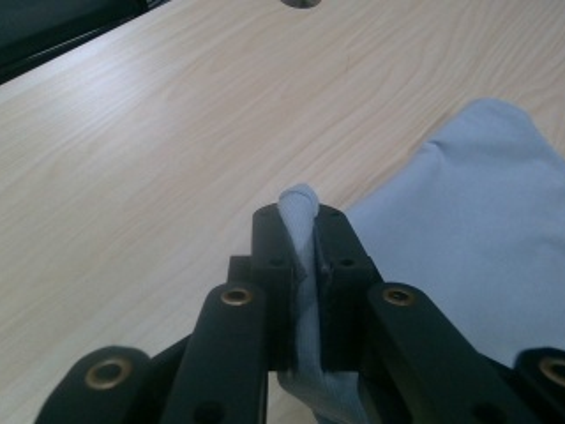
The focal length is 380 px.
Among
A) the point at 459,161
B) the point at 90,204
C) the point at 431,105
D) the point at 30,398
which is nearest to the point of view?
the point at 30,398

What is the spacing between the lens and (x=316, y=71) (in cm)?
35.9

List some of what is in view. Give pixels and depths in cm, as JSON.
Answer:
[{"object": "cloth", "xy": [504, 239], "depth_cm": 28.0}]

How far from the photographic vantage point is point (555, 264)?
27.5cm

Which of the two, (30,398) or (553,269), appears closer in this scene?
(30,398)

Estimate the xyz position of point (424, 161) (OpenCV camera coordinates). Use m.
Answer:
(0.110, -0.039, 0.305)

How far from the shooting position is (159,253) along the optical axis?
24.9 cm

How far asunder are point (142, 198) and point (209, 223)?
0.172ft

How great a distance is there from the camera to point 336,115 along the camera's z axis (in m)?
0.331

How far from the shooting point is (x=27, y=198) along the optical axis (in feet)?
0.844

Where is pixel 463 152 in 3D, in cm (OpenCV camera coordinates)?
(14.4, -4.7, 31.3)

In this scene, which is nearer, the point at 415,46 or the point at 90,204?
the point at 90,204

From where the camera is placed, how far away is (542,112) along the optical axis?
1.189ft

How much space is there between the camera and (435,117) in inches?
13.51

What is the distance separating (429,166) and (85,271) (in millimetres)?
259

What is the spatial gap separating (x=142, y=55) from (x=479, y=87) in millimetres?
317

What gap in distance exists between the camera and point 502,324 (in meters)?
0.252

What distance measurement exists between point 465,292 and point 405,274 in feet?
0.132
